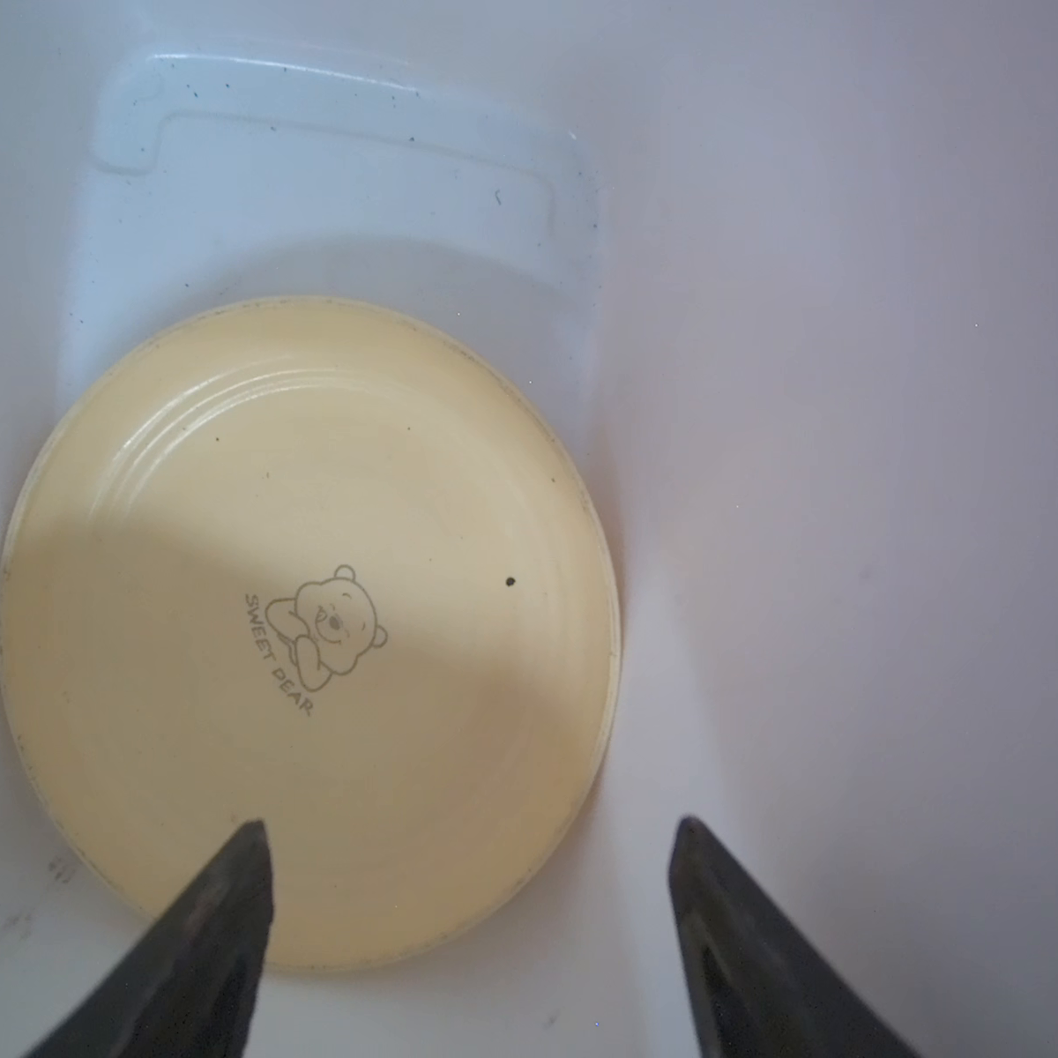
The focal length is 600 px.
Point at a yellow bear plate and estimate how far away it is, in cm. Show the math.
Location: (302, 631)
Endpoints: (16, 509), (603, 748)
Size in pixels = sqrt((603 - 16)^2 + (748 - 509)^2) = 634 px
True size ≈ 19.6 cm
Depth = focal length * true size / size in pixels = 600 * 19.6 / 634 = 18.5 cm
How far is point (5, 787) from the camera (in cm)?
18.7
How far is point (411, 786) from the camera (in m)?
0.196
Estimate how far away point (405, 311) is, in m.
0.215
